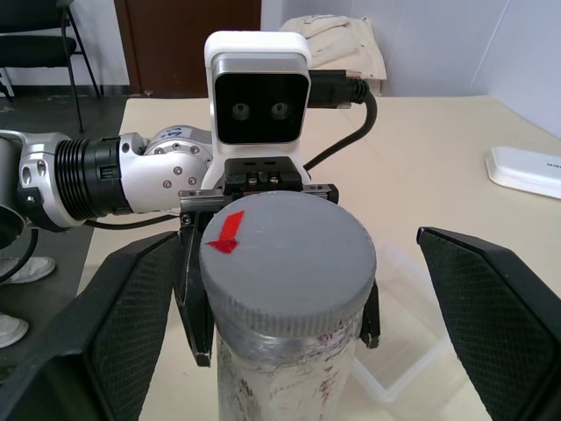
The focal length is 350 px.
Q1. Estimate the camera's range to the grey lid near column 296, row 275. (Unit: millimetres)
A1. 81 millimetres.

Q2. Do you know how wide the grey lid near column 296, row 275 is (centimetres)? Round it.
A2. 4 centimetres.

